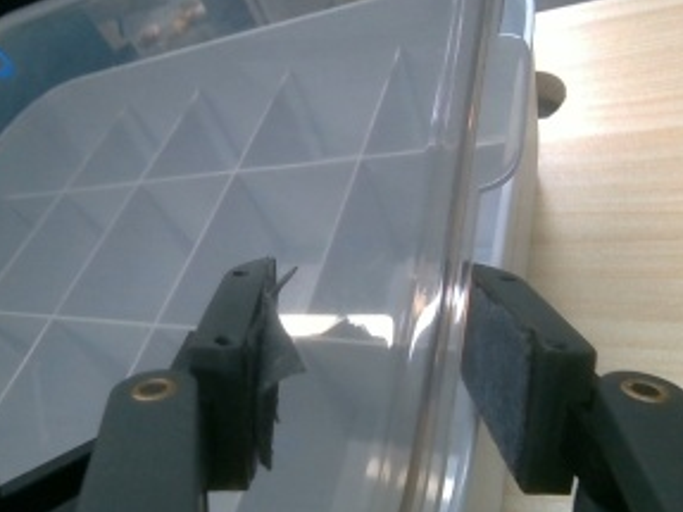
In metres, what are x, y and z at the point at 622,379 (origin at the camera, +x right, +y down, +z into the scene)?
(0.040, 0.018, 0.074)

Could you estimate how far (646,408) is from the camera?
6.9 cm

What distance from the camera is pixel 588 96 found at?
272 millimetres

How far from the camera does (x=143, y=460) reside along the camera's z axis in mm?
57

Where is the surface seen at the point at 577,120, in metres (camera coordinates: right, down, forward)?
(0.117, -0.068, 0.263)

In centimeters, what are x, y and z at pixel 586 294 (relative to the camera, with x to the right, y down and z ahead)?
(9.6, 1.5, 20.5)

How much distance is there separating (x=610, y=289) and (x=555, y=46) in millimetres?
170

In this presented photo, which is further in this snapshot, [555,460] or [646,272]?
[646,272]

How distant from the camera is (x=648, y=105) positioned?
0.834 feet

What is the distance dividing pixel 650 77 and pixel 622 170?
0.216ft

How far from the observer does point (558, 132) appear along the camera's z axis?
263mm

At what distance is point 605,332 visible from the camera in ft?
0.64

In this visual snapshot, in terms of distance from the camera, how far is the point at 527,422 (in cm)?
7.7

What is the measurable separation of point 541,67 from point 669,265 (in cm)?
14.7

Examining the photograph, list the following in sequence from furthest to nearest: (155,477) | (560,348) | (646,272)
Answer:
(646,272) > (560,348) > (155,477)

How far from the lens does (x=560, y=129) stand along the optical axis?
0.26 metres

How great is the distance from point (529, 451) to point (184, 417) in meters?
0.05

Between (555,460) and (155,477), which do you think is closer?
(155,477)

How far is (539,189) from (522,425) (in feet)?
0.62

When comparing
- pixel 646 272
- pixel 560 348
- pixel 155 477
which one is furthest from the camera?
pixel 646 272

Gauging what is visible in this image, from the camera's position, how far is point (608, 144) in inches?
9.75

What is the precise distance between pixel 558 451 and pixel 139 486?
0.06 m
